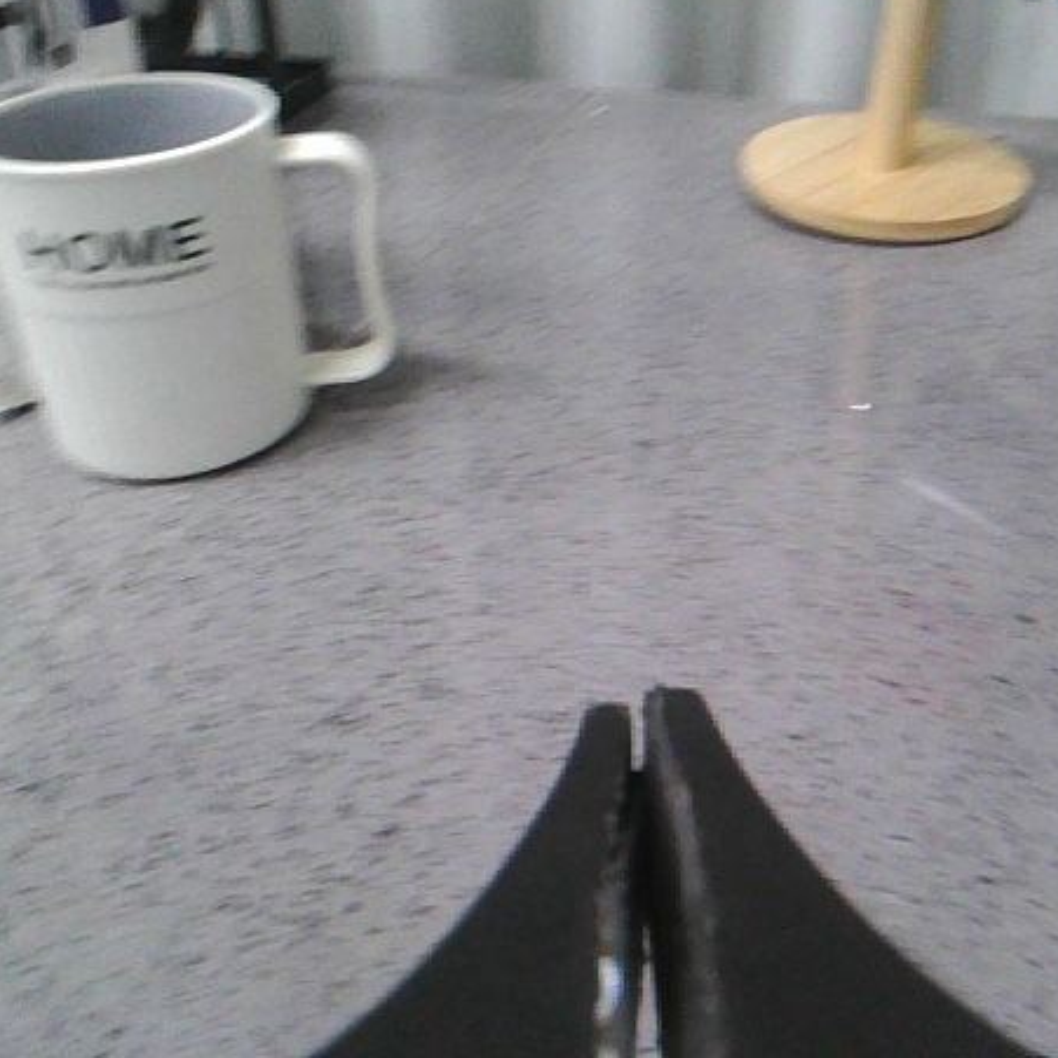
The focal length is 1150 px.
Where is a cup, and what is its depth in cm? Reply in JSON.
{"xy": [127, 191], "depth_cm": 27.7}
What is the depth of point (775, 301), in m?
0.43
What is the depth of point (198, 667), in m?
0.27
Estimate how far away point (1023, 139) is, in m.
0.57
